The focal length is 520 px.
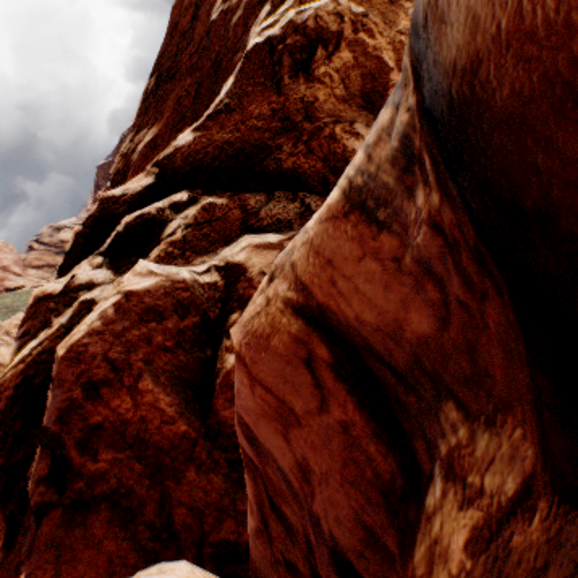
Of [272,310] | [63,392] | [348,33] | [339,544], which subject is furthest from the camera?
[348,33]

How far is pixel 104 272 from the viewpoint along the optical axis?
1299 cm

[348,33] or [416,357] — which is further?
[348,33]

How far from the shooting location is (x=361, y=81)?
14.7m

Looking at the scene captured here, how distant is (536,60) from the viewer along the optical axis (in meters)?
3.14

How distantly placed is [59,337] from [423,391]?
9.55 metres

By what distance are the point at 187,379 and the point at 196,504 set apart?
222 centimetres

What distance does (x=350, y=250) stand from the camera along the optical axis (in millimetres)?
5813

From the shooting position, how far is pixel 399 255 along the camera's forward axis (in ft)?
17.3

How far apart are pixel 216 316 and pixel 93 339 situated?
2.56 m

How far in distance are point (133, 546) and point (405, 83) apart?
9.08 meters

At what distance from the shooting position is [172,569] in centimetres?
803

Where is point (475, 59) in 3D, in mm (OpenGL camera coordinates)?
(1303, 1652, -3752)

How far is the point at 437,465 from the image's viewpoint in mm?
4761

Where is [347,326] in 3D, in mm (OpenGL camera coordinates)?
(587, -367, -5859)

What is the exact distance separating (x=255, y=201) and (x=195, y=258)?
2.17 m

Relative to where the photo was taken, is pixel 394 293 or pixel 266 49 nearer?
pixel 394 293

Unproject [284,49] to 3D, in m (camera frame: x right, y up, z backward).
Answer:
(-0.15, 6.63, -13.72)

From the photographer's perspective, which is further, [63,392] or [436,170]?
[63,392]

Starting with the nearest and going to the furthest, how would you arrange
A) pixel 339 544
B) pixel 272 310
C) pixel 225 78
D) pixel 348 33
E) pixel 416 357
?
pixel 416 357
pixel 339 544
pixel 272 310
pixel 348 33
pixel 225 78

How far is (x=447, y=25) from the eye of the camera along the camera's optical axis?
4165 mm

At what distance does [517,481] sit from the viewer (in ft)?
12.8

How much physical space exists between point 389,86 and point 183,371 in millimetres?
10207
